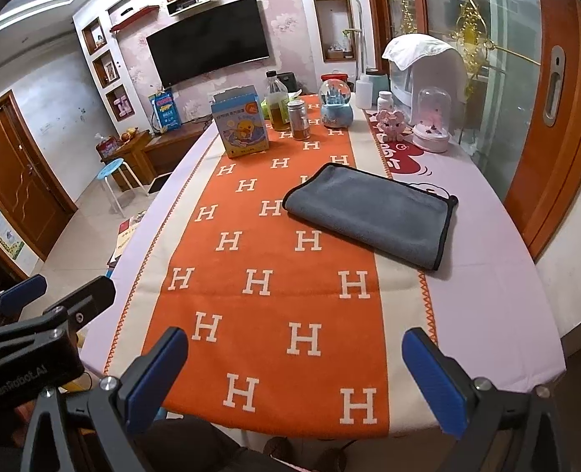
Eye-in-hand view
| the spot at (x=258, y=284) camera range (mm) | 393 |
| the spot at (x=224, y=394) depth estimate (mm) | 279 |
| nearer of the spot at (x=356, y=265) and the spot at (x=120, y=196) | spot at (x=356, y=265) |
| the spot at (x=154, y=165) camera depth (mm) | 2363 |
